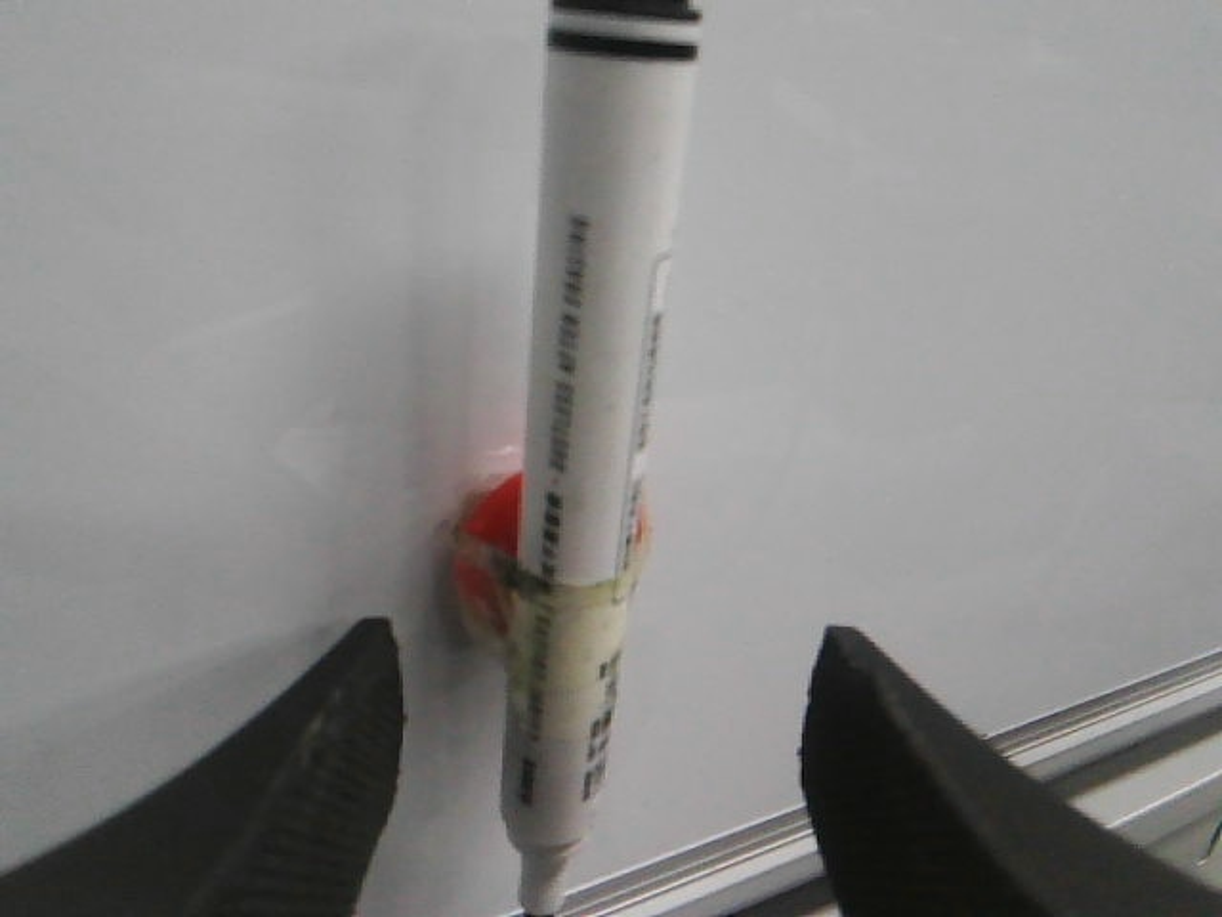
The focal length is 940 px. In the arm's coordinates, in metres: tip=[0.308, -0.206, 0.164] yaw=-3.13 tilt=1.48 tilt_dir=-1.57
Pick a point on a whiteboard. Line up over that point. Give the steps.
Whiteboard: pixel (940, 386)
Going straight down, the gripper lands at: (608, 688)
Gap right in the image ≈ 0.057 m
Gap up in the image ≈ 0.063 m
Image right, in the arm's axes = (cos(yaw), sin(yaw)) = (cos(-3.13), sin(-3.13)) = (-1.000, -0.012)
Image up, in the arm's axes = (-sin(yaw), cos(yaw)) = (0.012, -1.000)
Move = gap right × image right + gap up × image up = 0.057 × (-1.000, -0.012) + 0.063 × (0.012, -1.000) = (-0.056, -0.064) m
New position = tip + move = (0.308, -0.206) + (-0.056, -0.064) = (0.252, -0.270) m
Length of the move = √((-0.056)² + (-0.064)²) = 0.085 m
Lined up before moving (within 0.02 m)? 0.085 ≥ 0.02, so no
